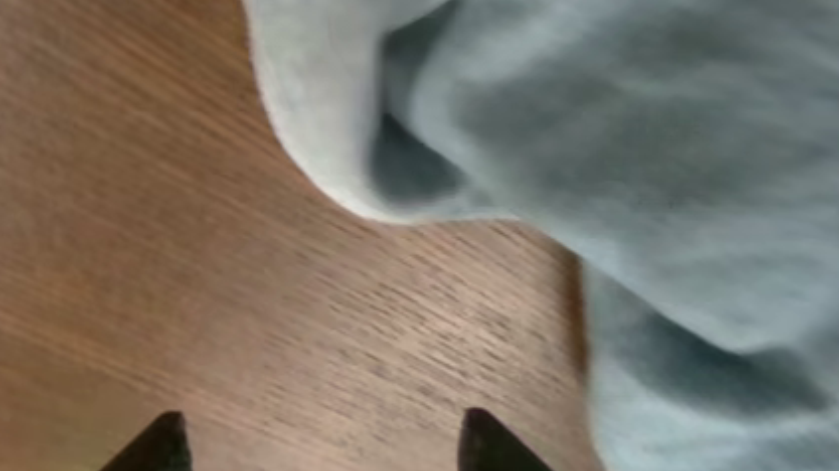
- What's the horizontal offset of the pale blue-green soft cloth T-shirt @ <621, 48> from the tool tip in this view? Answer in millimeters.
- For the pale blue-green soft cloth T-shirt @ <621, 48>: 45 millimeters right.
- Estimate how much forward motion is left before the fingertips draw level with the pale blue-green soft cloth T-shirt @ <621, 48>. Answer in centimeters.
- 2.9 centimeters more.
